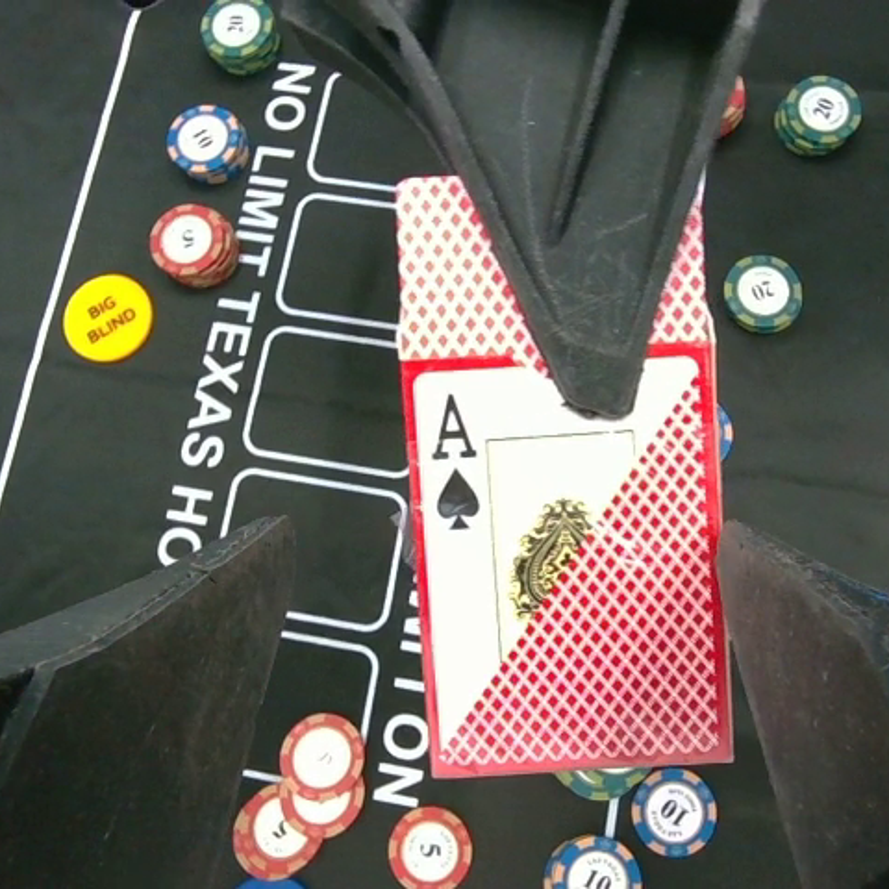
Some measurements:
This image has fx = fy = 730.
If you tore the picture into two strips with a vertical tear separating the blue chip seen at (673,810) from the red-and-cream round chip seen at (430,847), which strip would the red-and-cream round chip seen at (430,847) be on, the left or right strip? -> left
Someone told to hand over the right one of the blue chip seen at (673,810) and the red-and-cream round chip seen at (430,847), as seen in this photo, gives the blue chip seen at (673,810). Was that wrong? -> no
